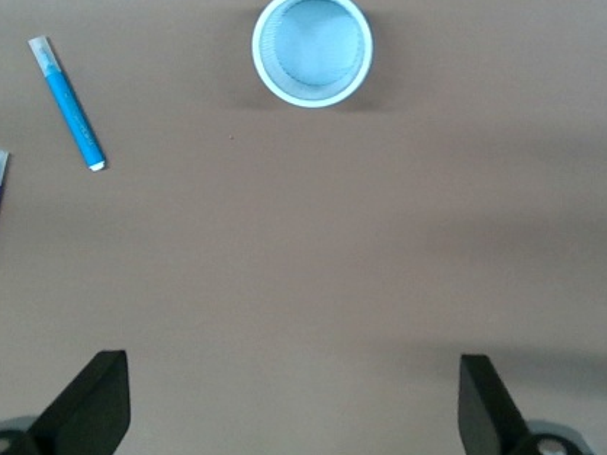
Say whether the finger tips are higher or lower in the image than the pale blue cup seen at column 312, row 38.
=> Lower
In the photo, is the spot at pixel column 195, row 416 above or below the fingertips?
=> Below
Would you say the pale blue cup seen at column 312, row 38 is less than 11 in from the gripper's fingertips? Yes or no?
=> No
